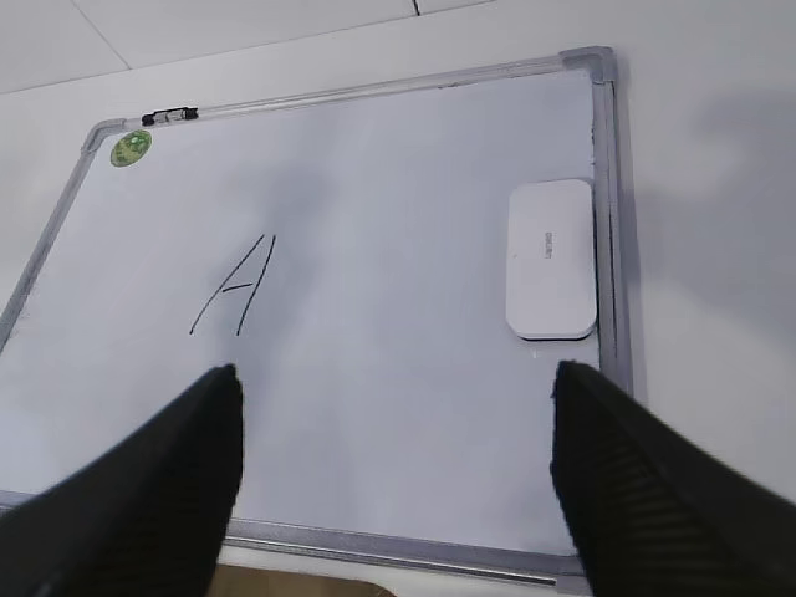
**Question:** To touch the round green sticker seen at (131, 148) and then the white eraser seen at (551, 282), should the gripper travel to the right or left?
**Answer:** Right.

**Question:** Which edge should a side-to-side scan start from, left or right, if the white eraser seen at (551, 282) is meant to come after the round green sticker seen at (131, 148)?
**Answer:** Left.

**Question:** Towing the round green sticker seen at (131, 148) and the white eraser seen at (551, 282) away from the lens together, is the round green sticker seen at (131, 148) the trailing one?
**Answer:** No.

